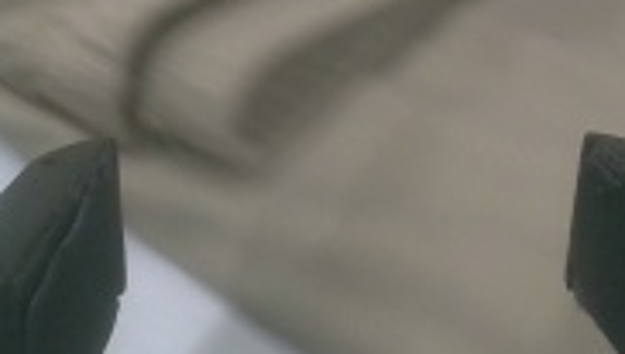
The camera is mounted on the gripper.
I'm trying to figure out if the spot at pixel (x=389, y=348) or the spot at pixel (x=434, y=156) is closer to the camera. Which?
the spot at pixel (x=389, y=348)
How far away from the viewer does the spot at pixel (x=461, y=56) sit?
7.1 inches
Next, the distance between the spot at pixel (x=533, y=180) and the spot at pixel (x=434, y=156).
0.8 inches
